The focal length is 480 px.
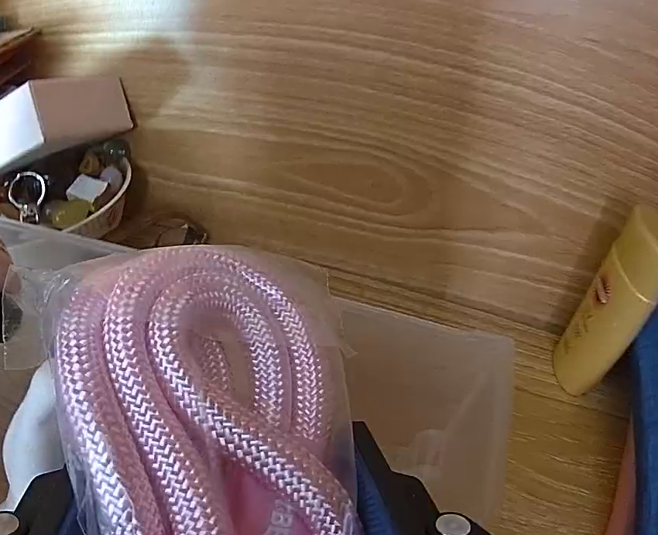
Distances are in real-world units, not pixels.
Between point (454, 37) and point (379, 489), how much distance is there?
0.19 m

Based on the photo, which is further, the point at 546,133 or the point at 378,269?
the point at 378,269

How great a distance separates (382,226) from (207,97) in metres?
0.12

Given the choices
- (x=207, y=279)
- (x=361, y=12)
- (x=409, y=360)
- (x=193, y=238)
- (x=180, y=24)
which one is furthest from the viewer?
(x=193, y=238)

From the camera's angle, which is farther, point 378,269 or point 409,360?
point 378,269

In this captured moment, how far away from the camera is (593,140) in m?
0.20

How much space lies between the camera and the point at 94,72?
24.6 centimetres

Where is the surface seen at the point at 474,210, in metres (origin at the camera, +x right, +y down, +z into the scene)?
(0.078, -0.031, 0.245)

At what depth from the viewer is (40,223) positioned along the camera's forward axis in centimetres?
21.2

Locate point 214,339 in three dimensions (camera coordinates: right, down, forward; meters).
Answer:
(-0.028, 0.018, 0.116)

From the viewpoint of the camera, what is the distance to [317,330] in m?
0.13

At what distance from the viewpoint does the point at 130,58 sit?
9.34 inches

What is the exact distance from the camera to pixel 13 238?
0.610ft

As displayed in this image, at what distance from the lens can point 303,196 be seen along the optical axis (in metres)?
0.27

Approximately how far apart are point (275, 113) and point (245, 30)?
0.05m

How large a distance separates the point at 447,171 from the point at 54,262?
19.2 centimetres

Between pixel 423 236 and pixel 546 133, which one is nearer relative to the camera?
pixel 546 133

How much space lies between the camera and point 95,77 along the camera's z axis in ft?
0.81

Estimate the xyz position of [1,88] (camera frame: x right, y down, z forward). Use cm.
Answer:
(-19.0, -11.7, 22.6)

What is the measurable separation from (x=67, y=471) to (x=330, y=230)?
0.698 feet

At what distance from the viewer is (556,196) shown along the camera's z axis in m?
0.23

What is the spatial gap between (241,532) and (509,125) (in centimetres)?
20.6

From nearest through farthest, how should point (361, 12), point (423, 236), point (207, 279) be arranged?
1. point (207, 279)
2. point (361, 12)
3. point (423, 236)
